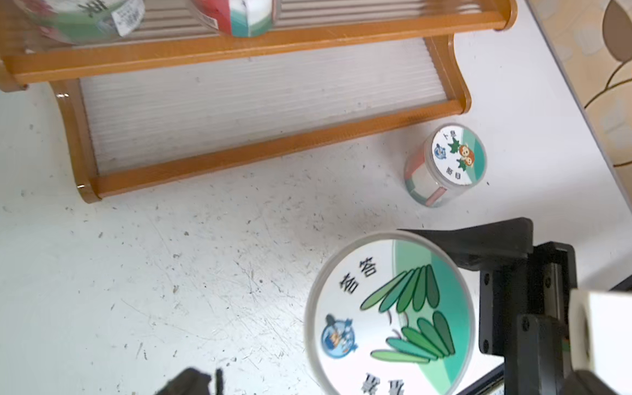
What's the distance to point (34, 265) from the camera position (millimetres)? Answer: Approximately 414 millimetres.
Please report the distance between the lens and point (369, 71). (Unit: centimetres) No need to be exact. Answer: 54 centimetres or so.
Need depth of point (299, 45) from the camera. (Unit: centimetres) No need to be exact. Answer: Approximately 35 centimetres.
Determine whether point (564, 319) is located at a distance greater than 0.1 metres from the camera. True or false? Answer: true
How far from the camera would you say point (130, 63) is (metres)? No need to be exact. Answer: It's about 0.31 metres away.
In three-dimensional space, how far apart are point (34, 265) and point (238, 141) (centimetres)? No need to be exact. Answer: I'd say 22 centimetres.
